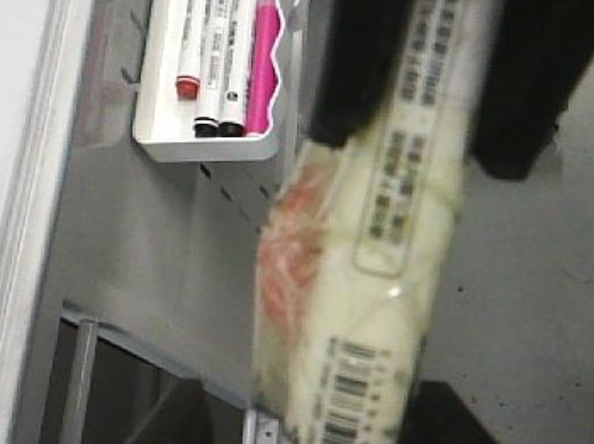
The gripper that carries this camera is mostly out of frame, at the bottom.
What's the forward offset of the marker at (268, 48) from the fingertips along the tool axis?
40.6 centimeters
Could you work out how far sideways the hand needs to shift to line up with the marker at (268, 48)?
1.8 centimeters to the left
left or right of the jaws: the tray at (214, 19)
left
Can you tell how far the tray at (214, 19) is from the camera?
51.7 centimeters
